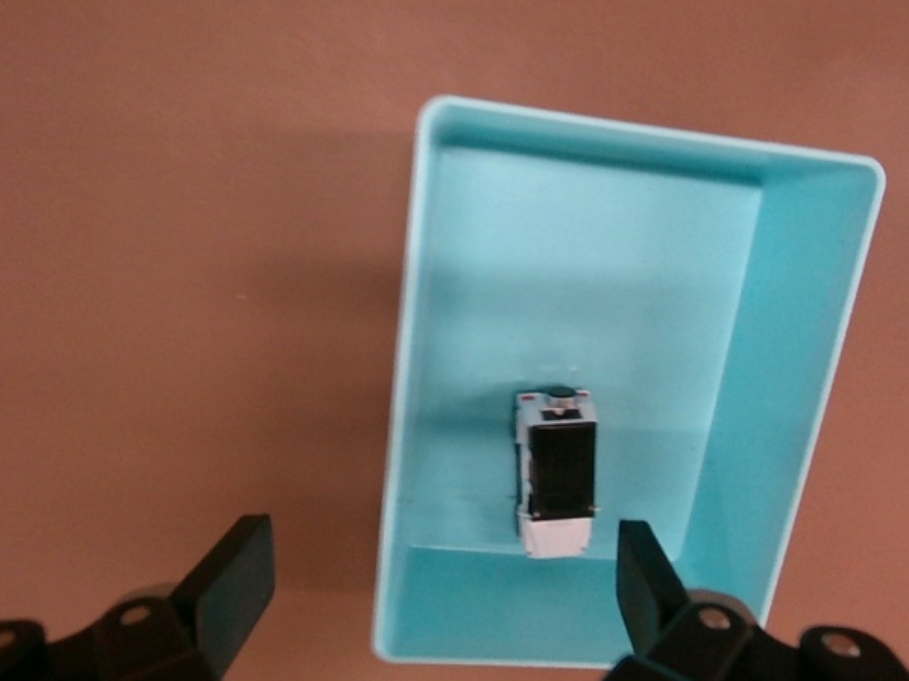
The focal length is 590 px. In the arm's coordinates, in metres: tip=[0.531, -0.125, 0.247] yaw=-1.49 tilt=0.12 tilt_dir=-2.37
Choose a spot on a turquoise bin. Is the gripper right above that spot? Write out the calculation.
Turquoise bin: at (415, 334)
Going straight down, the gripper lands at: (443, 335)
Error right in the picture ~ -0.016 m
Error up in the picture ~ 0.016 m
Picture right, in the arm's axes = (cos(yaw), sin(yaw)) = (cos(-1.49), sin(-1.49)) = (0.081, -0.997)
Picture up, in the arm's axes = (-sin(yaw), cos(yaw)) = (0.997, 0.081)
Move = error right * picture right + error up * picture up = -0.016 * (0.081, -0.997) + 0.016 * (0.997, 0.081) = (0.015, 0.017) m
Goal = tip + move = (0.531, -0.125) + (0.015, 0.017) = (0.546, -0.108) m
Length of the move = sqrt(0.015**2 + 0.017**2) = 0.023 m
Lined up (within 0.02 m)? 0.023 >= 0.02, so no
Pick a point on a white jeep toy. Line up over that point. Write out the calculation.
White jeep toy: at (556, 473)
Going straight down, the gripper lands at: (443, 335)
Error right in the picture ~ 0.069 m
Error up in the picture ~ -0.084 m
Picture right, in the arm's axes = (cos(yaw), sin(yaw)) = (cos(-1.49), sin(-1.49)) = (0.081, -0.997)
Picture up, in the arm's axes = (-sin(yaw), cos(yaw)) = (0.997, 0.081)
Move = error right * picture right + error up * picture up = 0.069 * (0.081, -0.997) + (-0.084) * (0.997, 0.081) = (-0.078, -0.076) m
Goal = tip + move = (0.531, -0.125) + (-0.078, -0.076) = (0.453, -0.201) m
Length of the move = sqrt((-0.078)**2 + (-0.076)**2) = 0.109 m
Lined up before the move (within 0.02 m)? 0.109 >= 0.02, so no
